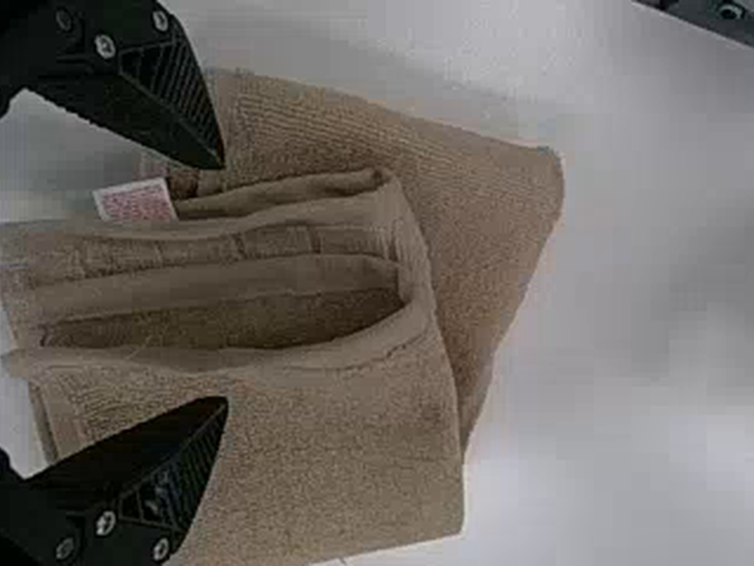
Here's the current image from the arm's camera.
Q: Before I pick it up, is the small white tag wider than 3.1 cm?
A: no
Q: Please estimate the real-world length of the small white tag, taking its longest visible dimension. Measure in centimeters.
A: 2.7
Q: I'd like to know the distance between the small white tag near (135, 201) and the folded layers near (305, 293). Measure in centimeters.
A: 7.4
